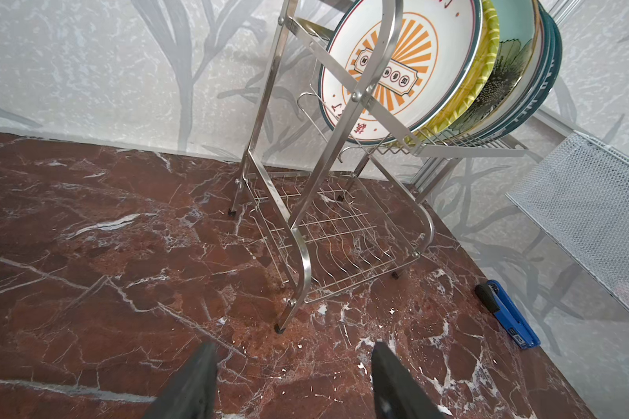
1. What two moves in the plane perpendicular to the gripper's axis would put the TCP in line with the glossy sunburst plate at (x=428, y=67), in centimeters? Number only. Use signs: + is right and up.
[14, 9]
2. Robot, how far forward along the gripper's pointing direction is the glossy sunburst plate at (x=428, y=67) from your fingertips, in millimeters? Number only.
238
